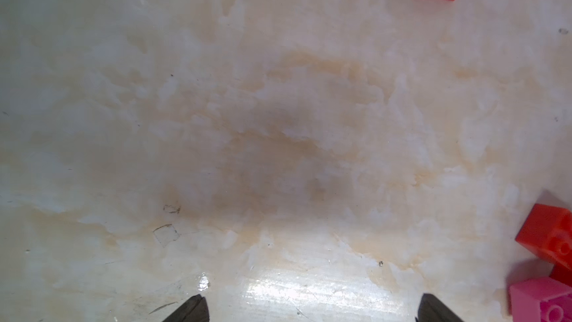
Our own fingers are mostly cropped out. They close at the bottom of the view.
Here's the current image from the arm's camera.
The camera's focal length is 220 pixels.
The along-axis distance from the fingertips to the pink brick works out to 4 centimeters.
With the gripper as reference, the pink brick sits to the right.
